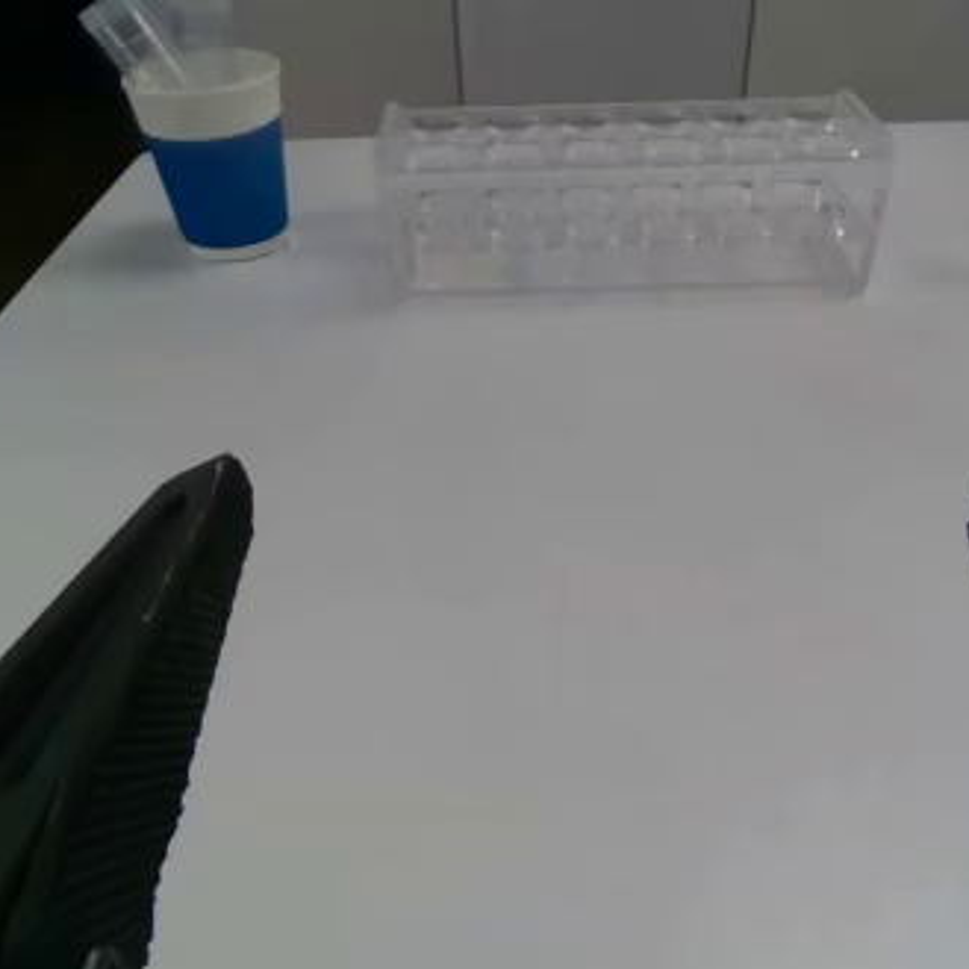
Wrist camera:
Input: How long is the blue-banded paper cup at its longest point? Use a full sentence.
Output: At its longest, the blue-banded paper cup measures roughly 10.5 centimeters.
Input: I need the width of the blue-banded paper cup. Use a full sentence.
Output: Edge to edge, the blue-banded paper cup spans 6.4 centimeters.
Input: Looking at this photo, what's the depth of the blue-banded paper cup? Use a full sentence.
Output: The range from the camera to the blue-banded paper cup is 46.6 centimeters.
